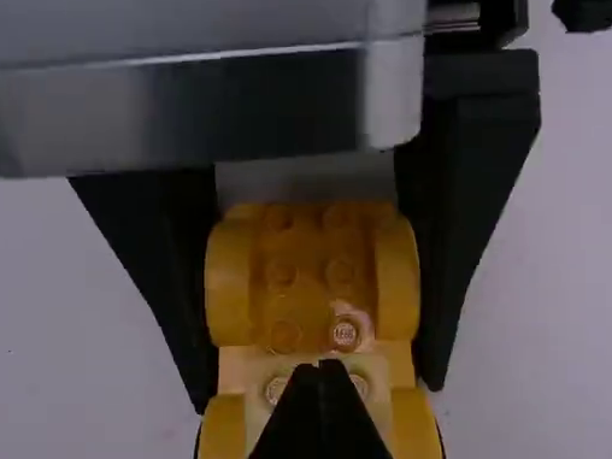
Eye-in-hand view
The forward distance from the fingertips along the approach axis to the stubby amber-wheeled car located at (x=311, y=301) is 2 centimetres.
